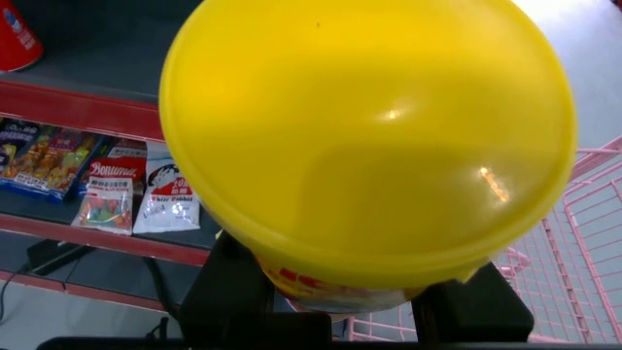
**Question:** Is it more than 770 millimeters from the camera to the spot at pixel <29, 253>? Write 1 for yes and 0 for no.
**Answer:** 1

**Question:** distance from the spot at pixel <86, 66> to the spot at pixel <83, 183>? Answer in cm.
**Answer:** About 48.7 centimeters.

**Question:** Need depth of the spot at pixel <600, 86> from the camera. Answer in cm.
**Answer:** Looks like 203.0 centimeters.

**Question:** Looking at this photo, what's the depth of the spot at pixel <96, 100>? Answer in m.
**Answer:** It's 0.319 meters away.

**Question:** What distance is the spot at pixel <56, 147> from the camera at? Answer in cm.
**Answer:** The camera is 74.9 centimeters from the spot at pixel <56, 147>.

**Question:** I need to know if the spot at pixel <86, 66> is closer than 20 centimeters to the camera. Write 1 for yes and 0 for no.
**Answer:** 0

